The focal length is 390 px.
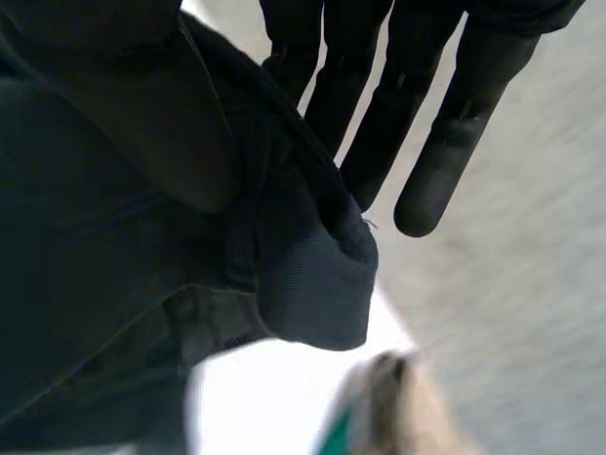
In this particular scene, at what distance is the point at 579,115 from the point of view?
1.794ft

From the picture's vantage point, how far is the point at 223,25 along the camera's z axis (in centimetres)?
73.8

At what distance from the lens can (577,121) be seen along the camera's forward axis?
0.549m

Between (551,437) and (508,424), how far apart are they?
63 mm

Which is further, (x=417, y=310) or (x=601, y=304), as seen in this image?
(x=417, y=310)

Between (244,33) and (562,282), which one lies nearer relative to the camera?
(562,282)

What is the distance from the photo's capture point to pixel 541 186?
58.4 cm

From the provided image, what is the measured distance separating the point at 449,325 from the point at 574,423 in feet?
0.764

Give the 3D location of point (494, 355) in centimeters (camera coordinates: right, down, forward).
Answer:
(33.1, 22.2, 66.5)

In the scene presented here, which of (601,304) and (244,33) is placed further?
(244,33)

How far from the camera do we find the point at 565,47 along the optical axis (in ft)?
1.814

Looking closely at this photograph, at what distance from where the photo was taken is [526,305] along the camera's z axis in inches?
24.80

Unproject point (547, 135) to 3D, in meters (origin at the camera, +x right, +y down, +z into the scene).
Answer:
(0.367, -0.138, 0.573)

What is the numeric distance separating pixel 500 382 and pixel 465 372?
0.182 feet

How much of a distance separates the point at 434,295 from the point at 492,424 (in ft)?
0.809

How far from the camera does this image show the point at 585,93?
539mm

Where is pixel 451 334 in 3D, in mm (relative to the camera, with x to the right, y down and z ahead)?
(267, 192, 694)

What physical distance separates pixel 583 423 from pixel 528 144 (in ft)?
1.477

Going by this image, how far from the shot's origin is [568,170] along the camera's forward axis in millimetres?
562

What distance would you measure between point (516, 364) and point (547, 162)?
0.337 metres

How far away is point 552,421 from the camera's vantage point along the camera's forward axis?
0.634 metres
